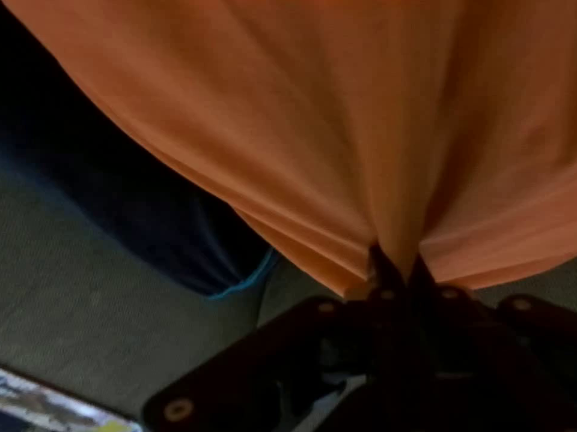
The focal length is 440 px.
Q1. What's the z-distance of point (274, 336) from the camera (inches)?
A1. 4.2 inches, roughly.

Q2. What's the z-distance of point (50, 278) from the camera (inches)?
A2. 18.3 inches, roughly.

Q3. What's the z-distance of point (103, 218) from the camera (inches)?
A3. 16.0 inches, roughly.

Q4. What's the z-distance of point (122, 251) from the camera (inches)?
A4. 19.2 inches, roughly.

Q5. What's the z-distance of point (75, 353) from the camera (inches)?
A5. 19.6 inches, roughly.

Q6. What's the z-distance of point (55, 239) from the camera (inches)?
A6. 18.0 inches, roughly.

